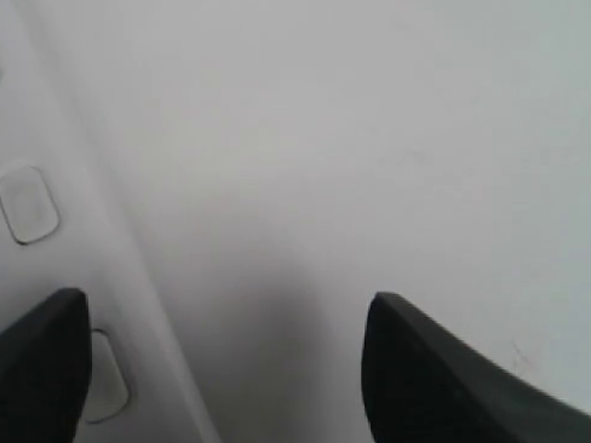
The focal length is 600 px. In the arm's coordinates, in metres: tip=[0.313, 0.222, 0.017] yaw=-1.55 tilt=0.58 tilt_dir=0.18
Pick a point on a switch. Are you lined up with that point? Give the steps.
Switch: at (105, 377)
Spot straight below the gripper: (234, 359)
Gap right in the image ≈ -0.027 m
Gap up in the image ≈ -0.003 m
Image right, in the arm's axes = (cos(yaw), sin(yaw)) = (cos(-1.55), sin(-1.55)) = (0.021, -1.000)
Image up, in the arm's axes = (-sin(yaw), cos(yaw)) = (1.000, 0.021)
Move = gap right × image right + gap up × image up = -0.027 × (0.021, -1.000) + (-0.003) × (1.000, 0.021) = (-0.004, 0.027) m
Target = tip + move = (0.313, 0.222) + (-0.004, 0.027) = (0.309, 0.249) m
Length of the move = √((-0.004)² + 0.027²) = 0.027 m
Lined up (within 0.02 m)? 0.027 ≥ 0.02, so no
